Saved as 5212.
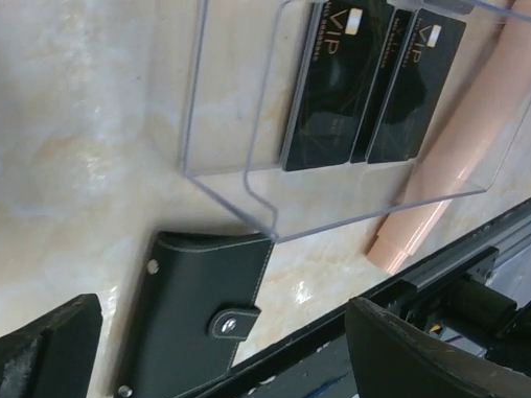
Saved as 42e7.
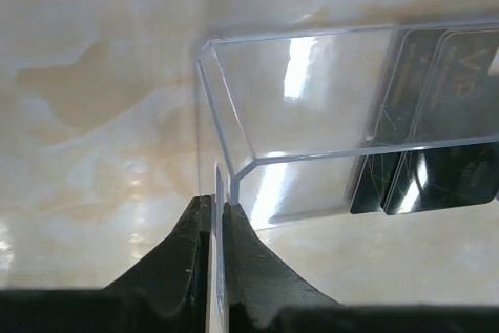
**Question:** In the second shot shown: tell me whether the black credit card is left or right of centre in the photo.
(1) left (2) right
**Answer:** 2

